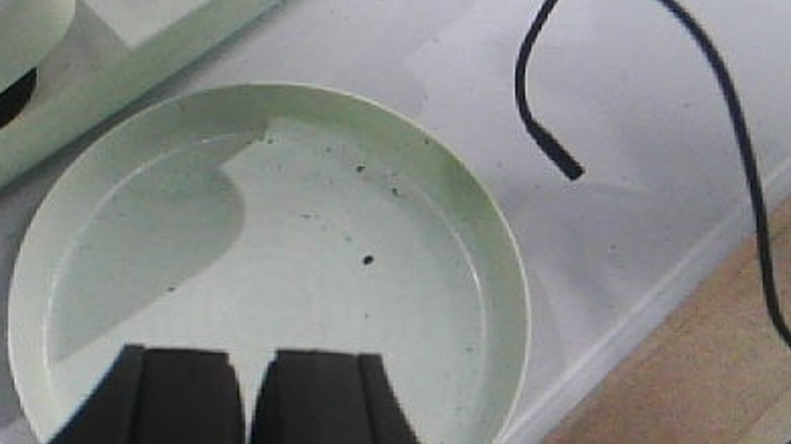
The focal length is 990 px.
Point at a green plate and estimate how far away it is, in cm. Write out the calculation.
Location: (248, 222)
Edges: (23, 245), (525, 302)
Span in pixels = sqrt((525 - 23)**2 + (302 - 245)**2) = 505 px
Real span ~ 18.5 cm
Depth = focal length * real span / span in pixels = 990 * 18.5 / 505 = 36.3 cm
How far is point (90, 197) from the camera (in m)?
0.388
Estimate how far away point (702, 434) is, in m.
1.113
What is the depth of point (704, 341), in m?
1.165
